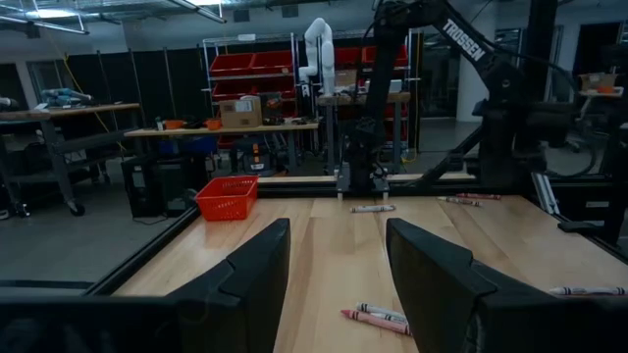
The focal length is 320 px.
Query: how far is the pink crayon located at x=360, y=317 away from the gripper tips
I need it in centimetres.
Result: around 29.9 centimetres
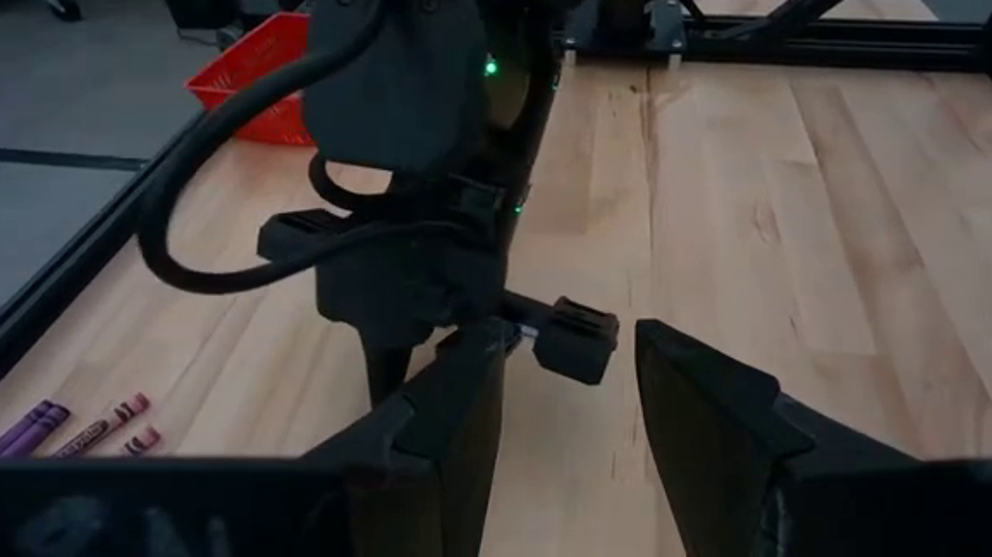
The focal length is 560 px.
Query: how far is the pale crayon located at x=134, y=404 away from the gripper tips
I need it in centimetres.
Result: around 31.8 centimetres
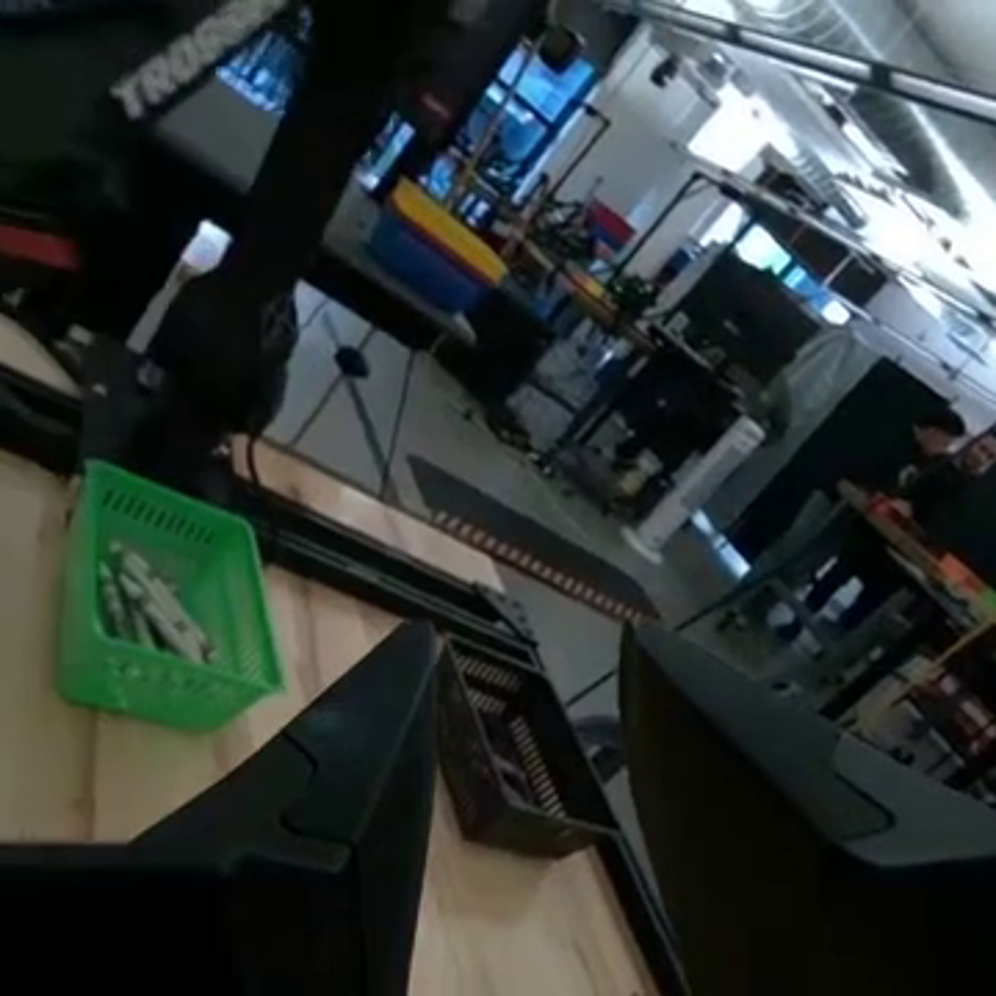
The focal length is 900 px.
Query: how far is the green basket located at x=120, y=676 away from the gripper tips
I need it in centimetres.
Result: around 38.8 centimetres
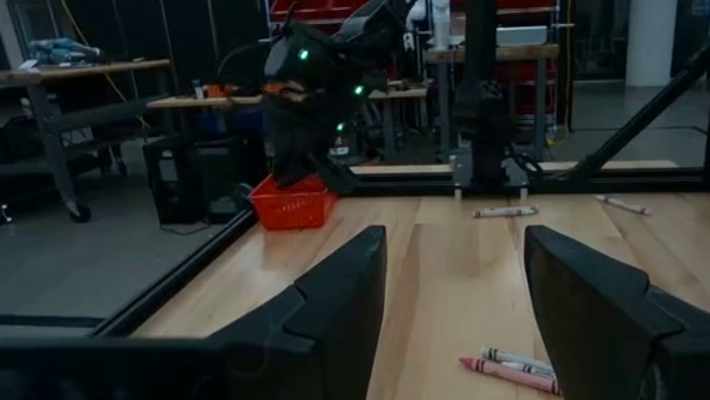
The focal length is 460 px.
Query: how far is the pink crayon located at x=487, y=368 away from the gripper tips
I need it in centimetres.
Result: around 29.9 centimetres
